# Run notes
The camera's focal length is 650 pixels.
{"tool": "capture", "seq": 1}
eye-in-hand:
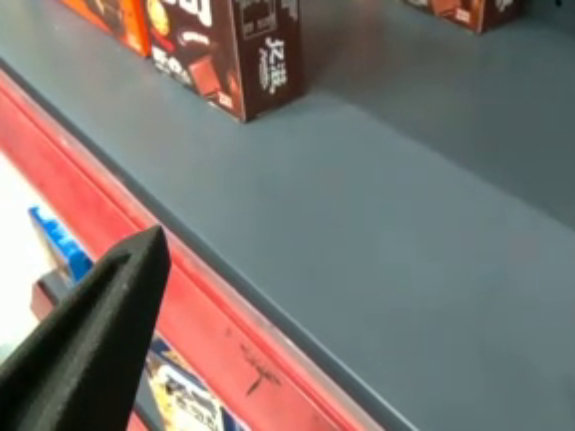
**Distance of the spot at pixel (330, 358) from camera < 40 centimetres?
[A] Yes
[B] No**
[A] Yes

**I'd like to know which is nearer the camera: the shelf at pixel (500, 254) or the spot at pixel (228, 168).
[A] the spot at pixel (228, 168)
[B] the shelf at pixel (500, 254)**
[B] the shelf at pixel (500, 254)

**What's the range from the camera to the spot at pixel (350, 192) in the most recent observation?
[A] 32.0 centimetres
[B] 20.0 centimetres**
[A] 32.0 centimetres

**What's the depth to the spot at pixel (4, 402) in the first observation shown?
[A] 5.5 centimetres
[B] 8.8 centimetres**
[B] 8.8 centimetres

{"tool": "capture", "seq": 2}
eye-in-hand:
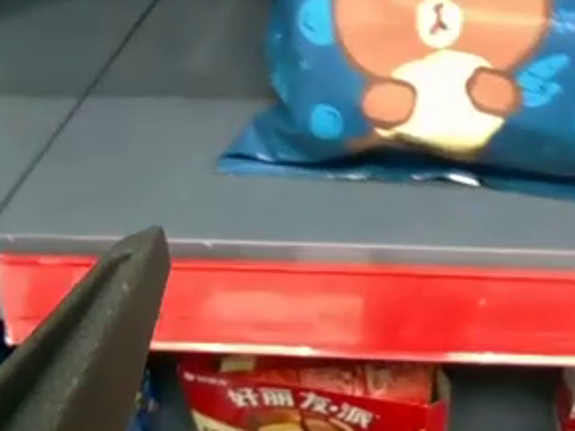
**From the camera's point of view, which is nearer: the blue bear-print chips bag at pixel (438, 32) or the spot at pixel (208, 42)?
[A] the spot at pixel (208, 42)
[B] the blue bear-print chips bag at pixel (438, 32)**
[B] the blue bear-print chips bag at pixel (438, 32)

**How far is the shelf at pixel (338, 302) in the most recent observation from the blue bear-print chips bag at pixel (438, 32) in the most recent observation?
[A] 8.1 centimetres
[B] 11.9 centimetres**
[B] 11.9 centimetres

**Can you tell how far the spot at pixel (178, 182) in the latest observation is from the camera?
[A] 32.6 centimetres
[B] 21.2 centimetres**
[A] 32.6 centimetres

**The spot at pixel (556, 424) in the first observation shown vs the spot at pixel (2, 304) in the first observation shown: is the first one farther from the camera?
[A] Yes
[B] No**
[B] No

